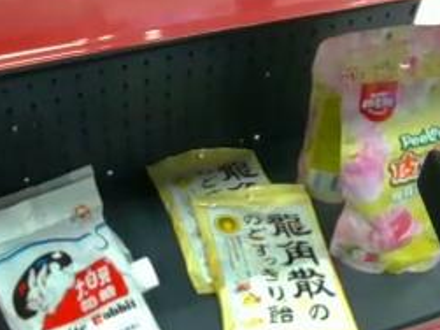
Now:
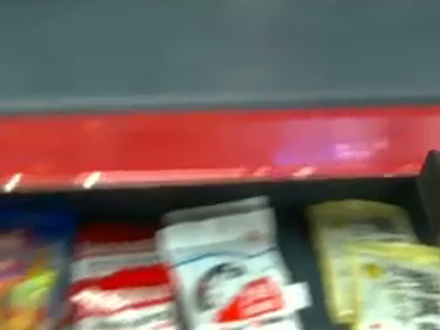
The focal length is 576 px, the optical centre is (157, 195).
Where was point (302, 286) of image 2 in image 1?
[145, 262]
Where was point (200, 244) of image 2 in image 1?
[13, 238]
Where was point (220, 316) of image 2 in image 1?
[48, 321]
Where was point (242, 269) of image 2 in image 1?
[69, 256]
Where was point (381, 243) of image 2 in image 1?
[233, 190]
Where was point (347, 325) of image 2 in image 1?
[212, 294]
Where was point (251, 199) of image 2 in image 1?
[71, 173]
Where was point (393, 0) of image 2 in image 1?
out of view
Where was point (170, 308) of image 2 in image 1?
out of view
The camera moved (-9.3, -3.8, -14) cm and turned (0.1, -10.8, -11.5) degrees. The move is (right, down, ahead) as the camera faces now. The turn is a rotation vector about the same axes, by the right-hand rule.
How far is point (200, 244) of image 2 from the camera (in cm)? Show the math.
Match in image 1: (13, 238)
Lens distortion: small
Corrected for the turn = (13, 238) rotated by (-0.1, 10.8, 11.5) degrees = (118, 220)
Disparity in x = 118 - 200 = -82 px
Pixels from centre = 118 - 157 = -39 px
Depth = (focal length * move right - pixels from centre * move ahead) / disparity = (576 * (-9.3) - (-39) * (-14)) / (-82) = (-5356.8 - 546) / (-82) = -5902.8 / (-82) = 72.0 cm
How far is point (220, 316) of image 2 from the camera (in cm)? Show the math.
Match in image 1: (48, 321)
Lens distortion: small
Corrected for the turn = (48, 321) rotated by (-0.1, 10.8, 11.5) degrees = (135, 306)
Disparity in x = 135 - 220 = -85 px
Pixels from centre = 135 - 157 = -22 px
Depth = (focal length * move right - pixels from centre * move ahead) / disparity = (576 * (-9.3) - (-22) * (-14)) / (-85) = (-5356.8 - 308) / (-85) = -5664.8 / (-85) = 66.6 cm
